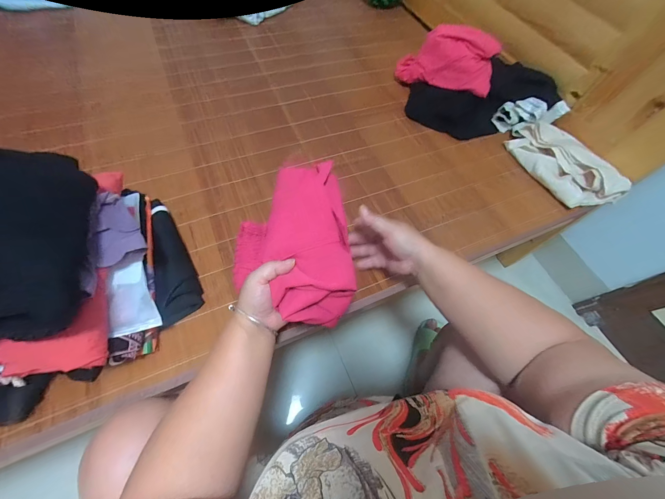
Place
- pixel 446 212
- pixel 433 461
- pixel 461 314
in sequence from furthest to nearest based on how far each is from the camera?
1. pixel 446 212
2. pixel 461 314
3. pixel 433 461

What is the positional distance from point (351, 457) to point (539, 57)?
1.005 meters

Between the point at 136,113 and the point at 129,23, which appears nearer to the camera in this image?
the point at 136,113

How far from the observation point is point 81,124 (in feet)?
2.039

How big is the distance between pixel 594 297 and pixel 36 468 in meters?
1.646

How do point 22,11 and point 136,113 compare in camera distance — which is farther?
point 22,11

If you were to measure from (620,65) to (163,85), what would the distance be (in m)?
1.007

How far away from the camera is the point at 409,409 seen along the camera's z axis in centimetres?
27.1

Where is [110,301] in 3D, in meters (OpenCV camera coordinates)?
(-0.288, 0.067, 0.364)

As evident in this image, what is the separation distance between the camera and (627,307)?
106.6 cm

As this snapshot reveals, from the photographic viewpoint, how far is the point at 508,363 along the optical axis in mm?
336

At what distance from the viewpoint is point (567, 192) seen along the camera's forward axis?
23.95 inches

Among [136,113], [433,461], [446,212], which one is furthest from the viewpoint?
[136,113]

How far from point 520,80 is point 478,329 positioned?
694 millimetres

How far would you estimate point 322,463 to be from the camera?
220 mm

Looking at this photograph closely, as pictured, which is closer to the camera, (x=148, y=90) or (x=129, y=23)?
(x=148, y=90)

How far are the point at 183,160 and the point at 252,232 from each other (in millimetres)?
289

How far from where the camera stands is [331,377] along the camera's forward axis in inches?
31.54

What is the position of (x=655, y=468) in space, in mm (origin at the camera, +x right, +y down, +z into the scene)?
(196, 133, 170)

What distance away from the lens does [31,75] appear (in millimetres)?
700

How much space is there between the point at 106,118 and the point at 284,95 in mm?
410

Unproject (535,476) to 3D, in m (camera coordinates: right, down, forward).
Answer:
(0.136, 0.152, 0.189)

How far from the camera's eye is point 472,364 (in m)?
0.414
